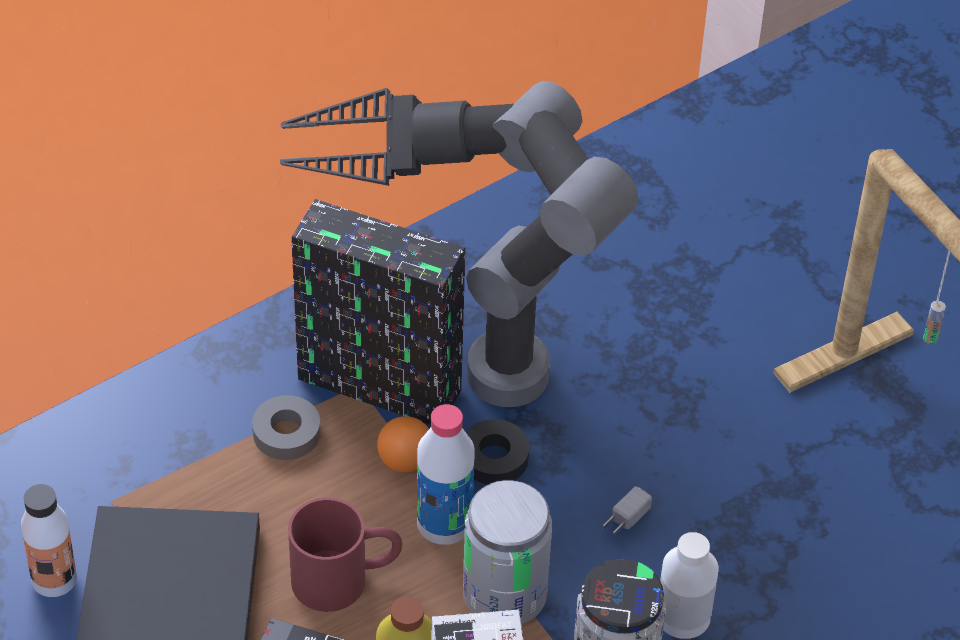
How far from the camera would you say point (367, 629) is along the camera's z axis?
99.60 inches

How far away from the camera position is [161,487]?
2634 mm

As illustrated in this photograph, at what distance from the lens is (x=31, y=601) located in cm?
254.2

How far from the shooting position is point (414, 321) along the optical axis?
2.578m

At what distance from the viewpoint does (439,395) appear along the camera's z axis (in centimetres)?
265.0

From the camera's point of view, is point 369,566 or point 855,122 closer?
point 369,566

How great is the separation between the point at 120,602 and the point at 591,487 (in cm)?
48.8

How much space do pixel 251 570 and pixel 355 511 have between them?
121 mm

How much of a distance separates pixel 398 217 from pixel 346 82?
0.978 ft

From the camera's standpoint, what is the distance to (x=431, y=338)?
8.489 ft

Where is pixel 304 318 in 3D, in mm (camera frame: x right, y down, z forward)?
(-177, -2, 2647)

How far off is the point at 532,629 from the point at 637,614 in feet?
0.635

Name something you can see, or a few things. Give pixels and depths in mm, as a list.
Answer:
- bottle (47, 542): 2477 mm

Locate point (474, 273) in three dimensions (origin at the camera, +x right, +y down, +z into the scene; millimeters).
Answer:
(-5, -46, 2589)

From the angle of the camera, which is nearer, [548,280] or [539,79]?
[548,280]

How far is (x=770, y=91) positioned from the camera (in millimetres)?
3021

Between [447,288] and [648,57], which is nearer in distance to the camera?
[447,288]

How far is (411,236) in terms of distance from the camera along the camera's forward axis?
100.87 inches
